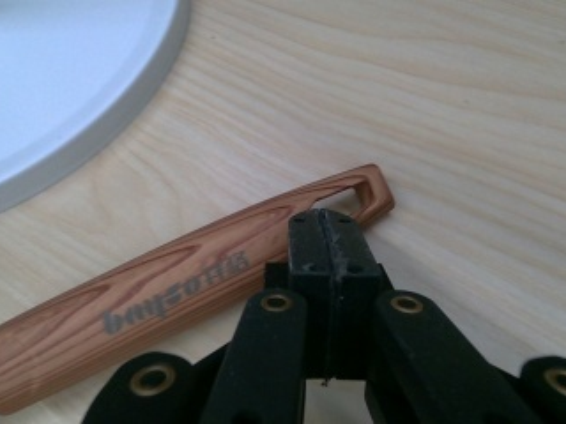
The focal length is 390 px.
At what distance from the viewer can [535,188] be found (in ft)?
0.403

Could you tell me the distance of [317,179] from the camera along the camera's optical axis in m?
0.132

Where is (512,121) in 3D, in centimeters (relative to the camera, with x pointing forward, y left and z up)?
(13.5, -8.1, 3.2)

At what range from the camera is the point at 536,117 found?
13.4 centimetres

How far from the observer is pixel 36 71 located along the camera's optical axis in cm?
15.3

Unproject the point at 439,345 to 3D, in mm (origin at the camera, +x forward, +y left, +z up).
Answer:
(59, -24, -21)

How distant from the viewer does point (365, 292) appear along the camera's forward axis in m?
0.073

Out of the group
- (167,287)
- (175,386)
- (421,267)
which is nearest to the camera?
(175,386)

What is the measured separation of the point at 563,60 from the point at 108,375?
0.183 metres

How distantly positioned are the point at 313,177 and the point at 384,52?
2.55 inches

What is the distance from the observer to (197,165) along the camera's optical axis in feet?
0.456

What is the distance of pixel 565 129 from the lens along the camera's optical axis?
5.17 inches

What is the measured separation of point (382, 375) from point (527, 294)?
6.6cm

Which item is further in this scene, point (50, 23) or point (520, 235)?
point (50, 23)

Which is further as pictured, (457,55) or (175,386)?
(457,55)

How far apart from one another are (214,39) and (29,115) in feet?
0.263

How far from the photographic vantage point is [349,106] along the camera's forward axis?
0.474 ft
